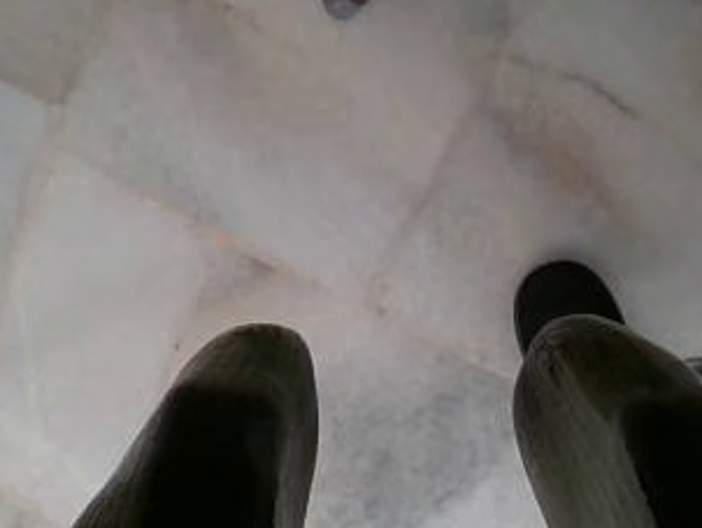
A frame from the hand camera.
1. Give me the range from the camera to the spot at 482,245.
approx. 0.655 metres
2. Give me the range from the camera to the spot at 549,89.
approx. 0.649 metres
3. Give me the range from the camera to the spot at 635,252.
approx. 0.639 metres
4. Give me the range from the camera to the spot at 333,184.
approx. 0.673 metres
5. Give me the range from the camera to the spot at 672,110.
approx. 0.636 metres
